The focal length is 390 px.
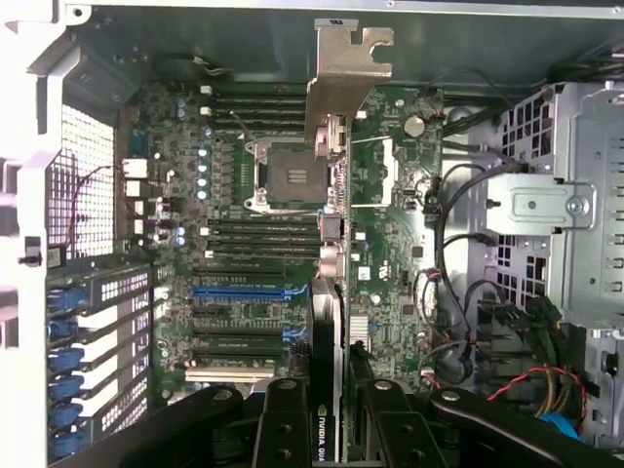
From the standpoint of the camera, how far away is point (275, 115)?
1.230 ft

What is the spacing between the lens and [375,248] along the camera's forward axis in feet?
1.253

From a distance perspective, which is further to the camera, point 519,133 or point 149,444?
point 519,133

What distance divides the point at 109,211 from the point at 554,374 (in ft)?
1.293

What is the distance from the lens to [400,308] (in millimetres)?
384

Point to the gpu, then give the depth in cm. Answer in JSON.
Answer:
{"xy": [331, 322], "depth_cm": 13.5}

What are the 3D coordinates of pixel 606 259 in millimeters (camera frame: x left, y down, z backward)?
(-237, 17, -304)

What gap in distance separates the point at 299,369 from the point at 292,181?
268 millimetres

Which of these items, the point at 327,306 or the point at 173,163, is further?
the point at 173,163

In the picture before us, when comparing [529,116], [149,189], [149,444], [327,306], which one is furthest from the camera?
[149,189]

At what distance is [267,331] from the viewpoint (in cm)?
38.3

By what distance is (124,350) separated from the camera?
0.329 metres

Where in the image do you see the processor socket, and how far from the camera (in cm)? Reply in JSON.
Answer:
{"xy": [288, 175], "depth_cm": 37.7}

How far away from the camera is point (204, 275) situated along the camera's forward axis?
0.379 meters

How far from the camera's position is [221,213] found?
0.380 metres

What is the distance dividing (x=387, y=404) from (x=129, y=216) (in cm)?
33.5

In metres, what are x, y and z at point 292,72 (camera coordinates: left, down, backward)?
(0.017, -0.154, -0.354)

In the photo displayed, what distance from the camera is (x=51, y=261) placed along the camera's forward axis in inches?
9.41

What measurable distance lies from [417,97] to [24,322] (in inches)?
14.50
